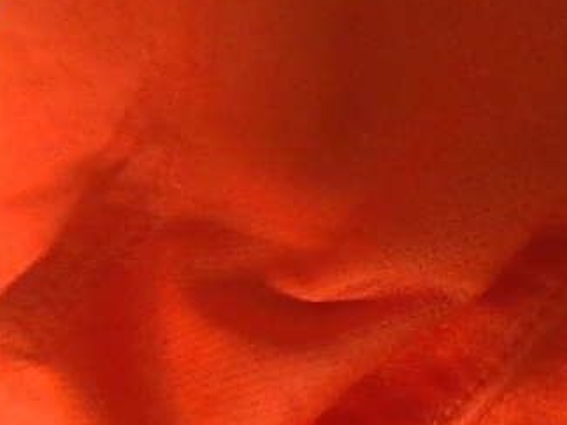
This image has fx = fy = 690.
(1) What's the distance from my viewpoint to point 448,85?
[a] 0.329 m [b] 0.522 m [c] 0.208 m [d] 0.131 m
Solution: [d] 0.131 m
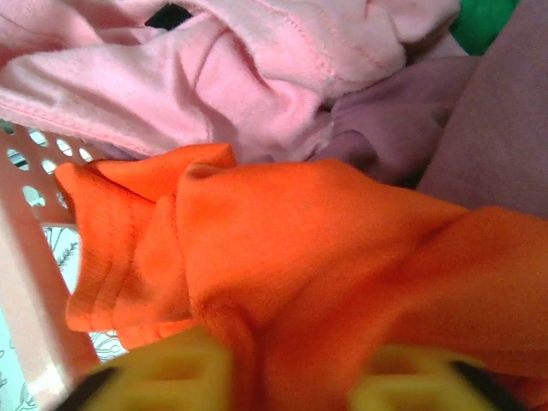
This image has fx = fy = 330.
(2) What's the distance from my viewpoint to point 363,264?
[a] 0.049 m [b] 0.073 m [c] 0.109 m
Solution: [b] 0.073 m
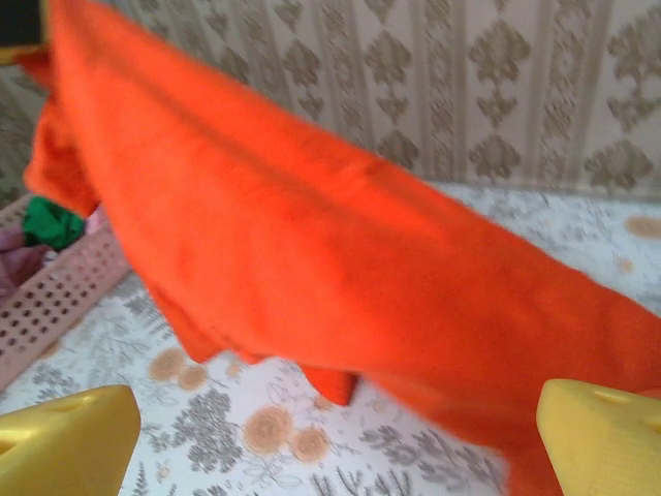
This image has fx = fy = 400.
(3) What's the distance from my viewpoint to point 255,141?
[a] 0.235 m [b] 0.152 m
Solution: [a] 0.235 m
